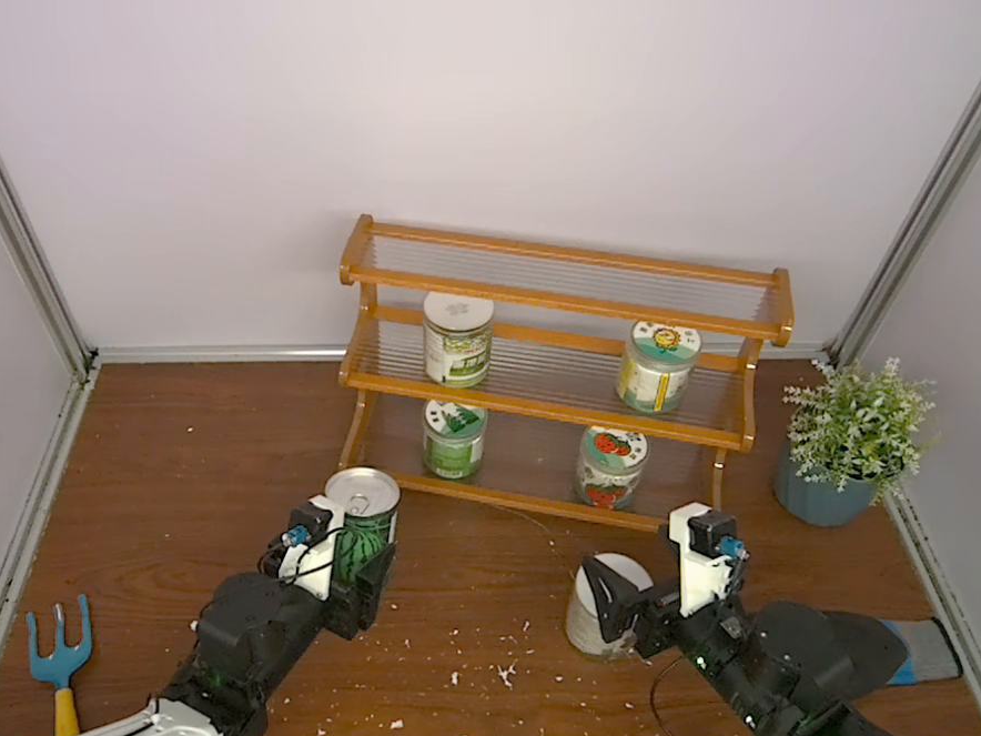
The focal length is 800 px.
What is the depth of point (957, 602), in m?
1.017
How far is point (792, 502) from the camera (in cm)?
102.5
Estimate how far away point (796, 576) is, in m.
0.994
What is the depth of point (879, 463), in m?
0.902
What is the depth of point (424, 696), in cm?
89.5
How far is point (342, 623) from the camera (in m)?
0.776
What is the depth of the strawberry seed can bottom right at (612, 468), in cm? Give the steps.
True size: about 10.6 cm
Opposite edges: (607, 510), (616, 427)
Apparent size = sqrt((616 - 607)^2 + (510 - 427)^2) = 83 px
Distance from the camera = focal length * true size / apparent size = 800 * 10.6 / 83 = 102.2 cm
